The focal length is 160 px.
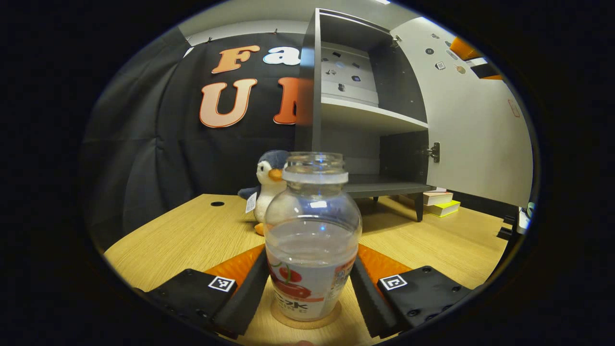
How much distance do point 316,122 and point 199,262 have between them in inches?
14.47

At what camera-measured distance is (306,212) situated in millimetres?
85

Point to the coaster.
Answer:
(309, 325)

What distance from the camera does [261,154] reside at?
0.67m

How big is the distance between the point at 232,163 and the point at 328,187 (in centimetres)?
67.8

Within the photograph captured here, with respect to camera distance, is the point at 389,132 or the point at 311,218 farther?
the point at 389,132

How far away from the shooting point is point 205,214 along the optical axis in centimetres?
41.5

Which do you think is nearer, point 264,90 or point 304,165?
point 304,165

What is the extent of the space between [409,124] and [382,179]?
0.700 feet

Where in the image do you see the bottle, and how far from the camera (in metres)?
(311, 250), 0.080 metres

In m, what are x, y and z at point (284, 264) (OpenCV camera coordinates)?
(-0.014, 0.064, 0.082)

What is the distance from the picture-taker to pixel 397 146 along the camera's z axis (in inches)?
18.44

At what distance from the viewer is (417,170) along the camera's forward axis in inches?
14.91

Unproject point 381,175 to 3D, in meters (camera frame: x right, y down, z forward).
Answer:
(0.279, 0.000, 0.525)

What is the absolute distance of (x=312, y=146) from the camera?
0.870ft

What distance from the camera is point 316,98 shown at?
0.826ft

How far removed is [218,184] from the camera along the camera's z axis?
0.67m

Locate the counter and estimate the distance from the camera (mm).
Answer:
[192, 240], 251 mm

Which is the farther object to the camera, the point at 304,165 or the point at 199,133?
the point at 199,133

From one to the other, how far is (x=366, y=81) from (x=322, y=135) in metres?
0.41
